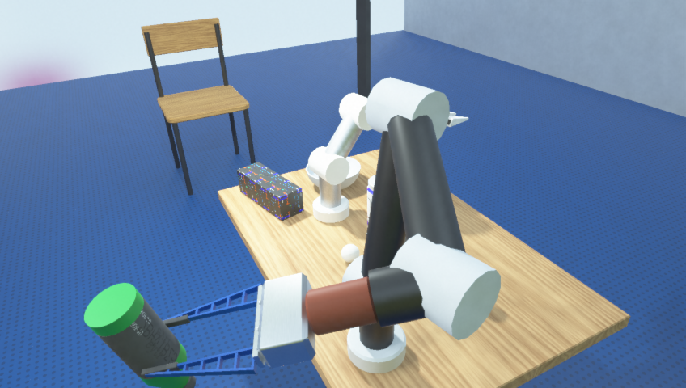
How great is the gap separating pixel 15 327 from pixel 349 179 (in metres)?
1.502

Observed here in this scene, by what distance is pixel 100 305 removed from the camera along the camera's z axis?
45.7 centimetres

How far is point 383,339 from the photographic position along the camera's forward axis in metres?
0.761

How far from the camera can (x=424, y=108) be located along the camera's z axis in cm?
58.4

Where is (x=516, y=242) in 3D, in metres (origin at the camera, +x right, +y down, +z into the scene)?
(0.394, 0.109, 1.067)

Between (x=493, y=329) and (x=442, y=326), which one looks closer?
(x=442, y=326)

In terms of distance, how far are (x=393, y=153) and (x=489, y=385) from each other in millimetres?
430

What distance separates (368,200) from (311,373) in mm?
809

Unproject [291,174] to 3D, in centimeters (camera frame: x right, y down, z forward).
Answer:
(-15.1, -5.8, 138.6)

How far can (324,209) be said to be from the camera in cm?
114.7

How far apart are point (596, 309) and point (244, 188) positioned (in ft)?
2.855

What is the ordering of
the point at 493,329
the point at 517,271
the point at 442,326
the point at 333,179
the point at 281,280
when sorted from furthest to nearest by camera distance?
the point at 333,179 → the point at 517,271 → the point at 493,329 → the point at 281,280 → the point at 442,326

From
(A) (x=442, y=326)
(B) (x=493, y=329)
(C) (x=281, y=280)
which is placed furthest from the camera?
(B) (x=493, y=329)

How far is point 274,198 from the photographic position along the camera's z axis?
1.154 metres

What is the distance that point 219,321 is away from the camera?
1.805 m

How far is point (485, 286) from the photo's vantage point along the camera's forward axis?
44.1cm

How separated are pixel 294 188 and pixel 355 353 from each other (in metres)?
0.505

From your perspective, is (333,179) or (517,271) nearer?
(517,271)

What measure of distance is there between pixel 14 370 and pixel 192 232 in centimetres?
90.5

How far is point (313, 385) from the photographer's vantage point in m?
1.542

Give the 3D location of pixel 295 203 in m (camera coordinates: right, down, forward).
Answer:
(-0.119, 0.023, 1.178)

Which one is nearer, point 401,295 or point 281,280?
point 401,295

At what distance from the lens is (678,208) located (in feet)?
7.777
